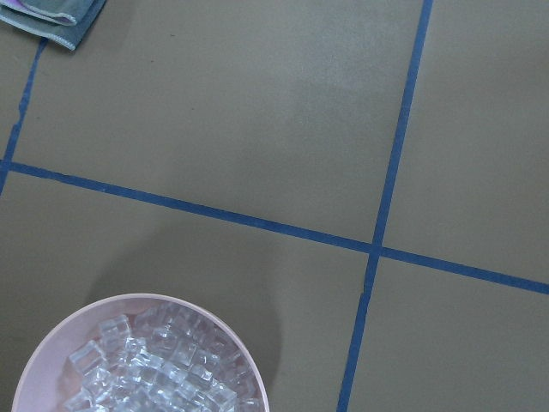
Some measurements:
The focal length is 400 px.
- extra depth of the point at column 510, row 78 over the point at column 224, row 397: 3.2 inches
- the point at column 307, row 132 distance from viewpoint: 16.5 inches
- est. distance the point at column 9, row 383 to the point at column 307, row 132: 15.8 inches
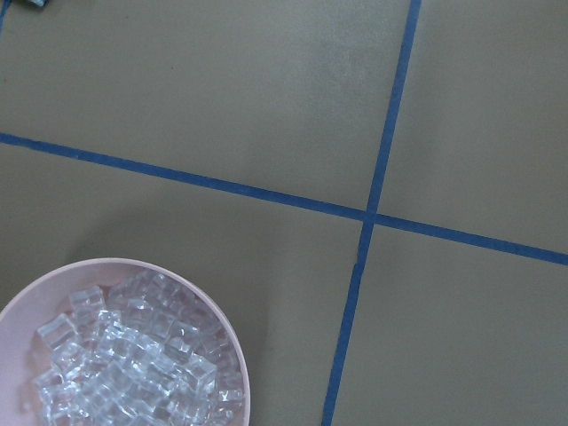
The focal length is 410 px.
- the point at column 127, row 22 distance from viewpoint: 16.2 inches
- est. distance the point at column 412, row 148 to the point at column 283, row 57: 6.0 inches
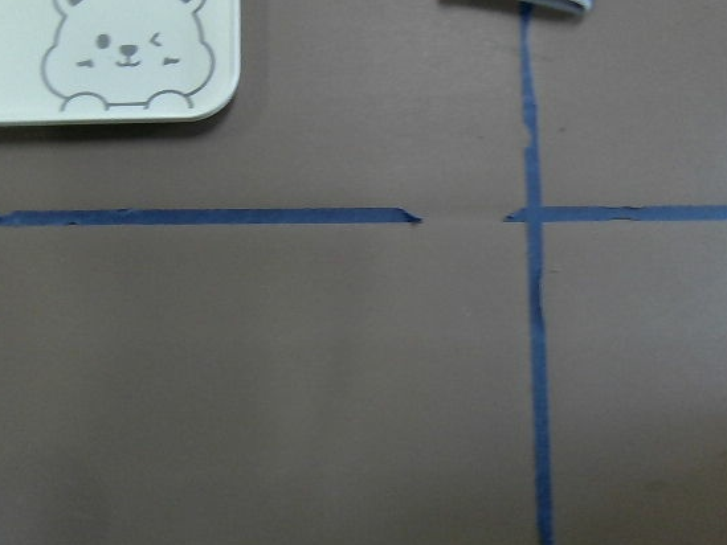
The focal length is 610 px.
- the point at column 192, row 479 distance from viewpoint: 14.6 inches
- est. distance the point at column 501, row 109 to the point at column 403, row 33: 3.3 inches
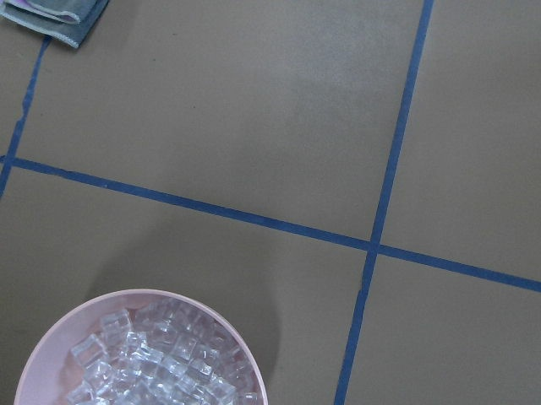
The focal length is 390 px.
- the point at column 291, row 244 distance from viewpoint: 16.0 inches
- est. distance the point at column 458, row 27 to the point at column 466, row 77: 2.2 inches
